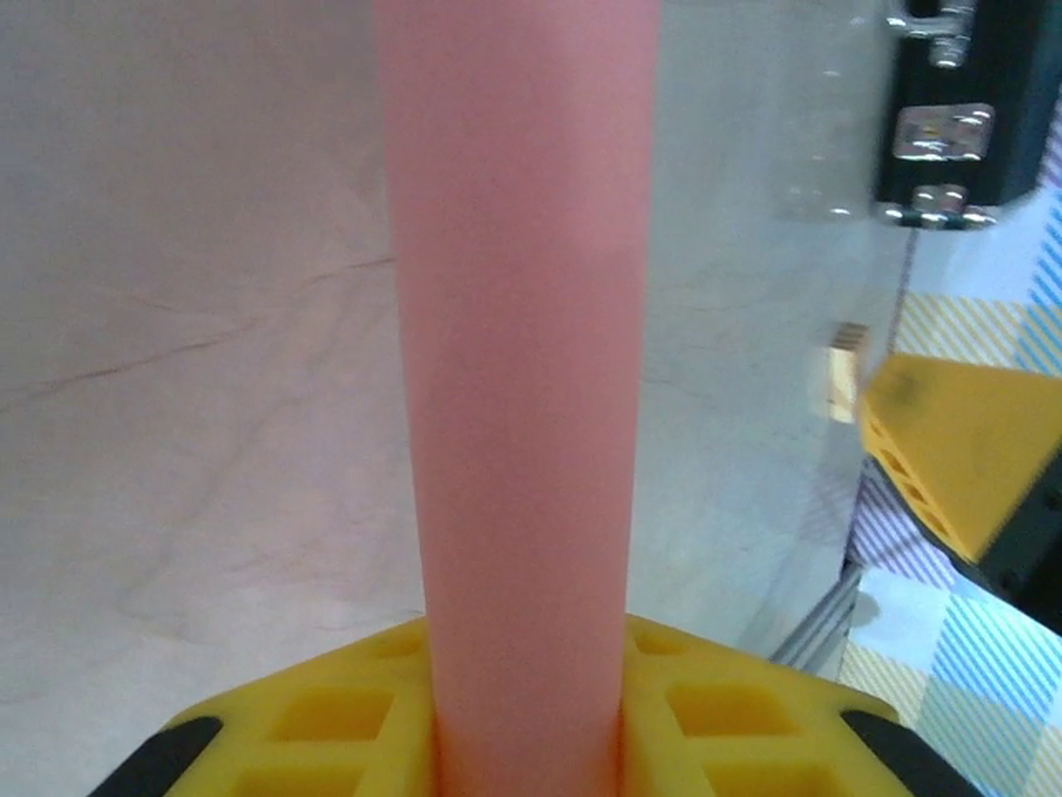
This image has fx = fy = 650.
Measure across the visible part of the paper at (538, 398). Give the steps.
Real size ~ 2.1 cm
Edges: (407, 398), (638, 398)
Size in the image = 638 - 407 = 231 px
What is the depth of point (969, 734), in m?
0.590
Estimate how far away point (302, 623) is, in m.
0.152
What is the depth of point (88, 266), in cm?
10.4
